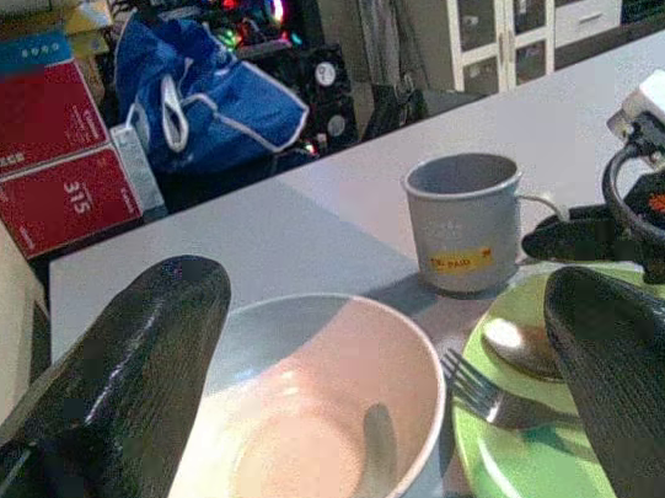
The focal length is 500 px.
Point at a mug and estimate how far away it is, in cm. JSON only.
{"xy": [464, 198], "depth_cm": 34.0}
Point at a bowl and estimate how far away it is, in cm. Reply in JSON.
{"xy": [316, 430], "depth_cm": 28.2}
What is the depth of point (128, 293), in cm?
7.6
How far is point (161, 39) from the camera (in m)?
0.76
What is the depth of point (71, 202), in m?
0.65
